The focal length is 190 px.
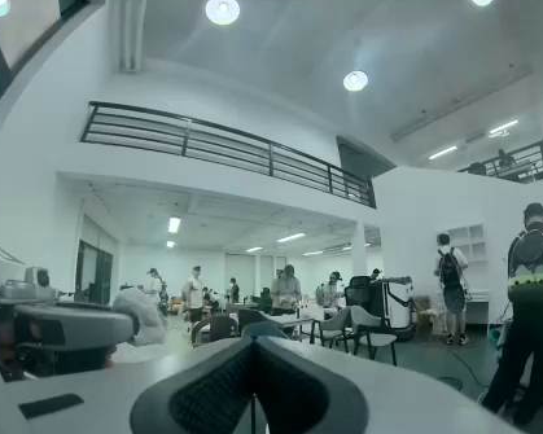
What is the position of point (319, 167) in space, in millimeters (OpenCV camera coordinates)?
(1102, -1135, 4456)

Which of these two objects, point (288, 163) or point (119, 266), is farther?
point (119, 266)

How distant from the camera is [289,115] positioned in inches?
187.77

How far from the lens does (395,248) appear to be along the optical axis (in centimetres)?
445.8

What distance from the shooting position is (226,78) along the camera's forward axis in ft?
12.670

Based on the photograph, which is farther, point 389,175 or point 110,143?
point 389,175

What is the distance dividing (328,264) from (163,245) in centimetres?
604.4

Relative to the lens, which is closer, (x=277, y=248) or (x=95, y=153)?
(x=95, y=153)

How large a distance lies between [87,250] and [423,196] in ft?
26.833

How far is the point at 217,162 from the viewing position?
3055 millimetres

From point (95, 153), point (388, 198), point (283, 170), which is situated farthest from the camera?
point (388, 198)

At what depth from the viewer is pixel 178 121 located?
3140 mm

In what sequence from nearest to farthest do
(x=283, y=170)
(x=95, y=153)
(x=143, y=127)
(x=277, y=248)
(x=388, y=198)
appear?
(x=95, y=153)
(x=143, y=127)
(x=283, y=170)
(x=388, y=198)
(x=277, y=248)

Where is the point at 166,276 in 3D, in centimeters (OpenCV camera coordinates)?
(-339.2, 189.7, 561.2)

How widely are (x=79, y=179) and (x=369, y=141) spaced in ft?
24.802

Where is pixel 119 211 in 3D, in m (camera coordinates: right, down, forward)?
(-3.533, -0.195, 3.844)

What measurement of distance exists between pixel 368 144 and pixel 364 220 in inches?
119.40

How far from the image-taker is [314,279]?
274.50 inches

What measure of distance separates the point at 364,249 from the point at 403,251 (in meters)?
1.016

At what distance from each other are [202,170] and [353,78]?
3.917m

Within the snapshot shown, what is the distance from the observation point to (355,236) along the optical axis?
4456mm

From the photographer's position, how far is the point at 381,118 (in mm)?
6134

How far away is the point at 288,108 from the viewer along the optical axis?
4.725 metres
